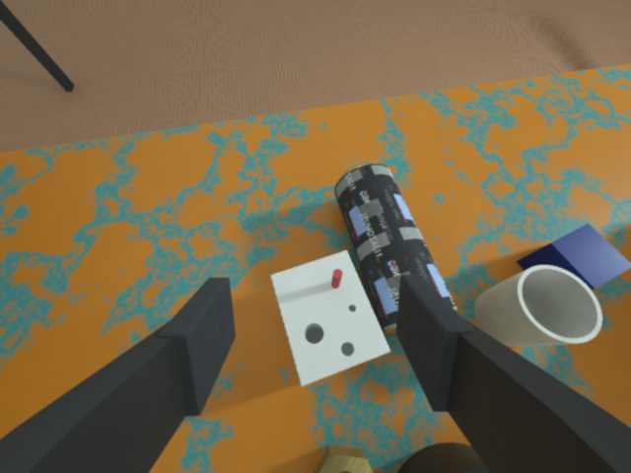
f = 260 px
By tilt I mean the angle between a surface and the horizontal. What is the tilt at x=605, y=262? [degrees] 0
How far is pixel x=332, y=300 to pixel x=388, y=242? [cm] 5.7
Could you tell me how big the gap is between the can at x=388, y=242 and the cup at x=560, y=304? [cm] 2.9
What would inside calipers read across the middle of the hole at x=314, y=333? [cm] 1.2
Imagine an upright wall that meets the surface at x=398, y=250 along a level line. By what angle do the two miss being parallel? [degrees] 81
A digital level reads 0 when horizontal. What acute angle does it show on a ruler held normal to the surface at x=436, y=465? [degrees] 0
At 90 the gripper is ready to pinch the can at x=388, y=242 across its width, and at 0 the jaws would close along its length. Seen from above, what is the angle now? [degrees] 77
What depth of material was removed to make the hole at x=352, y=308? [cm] 0.5
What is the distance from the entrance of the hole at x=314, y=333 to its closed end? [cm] 1.8
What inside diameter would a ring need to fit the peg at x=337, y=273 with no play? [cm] 0.6
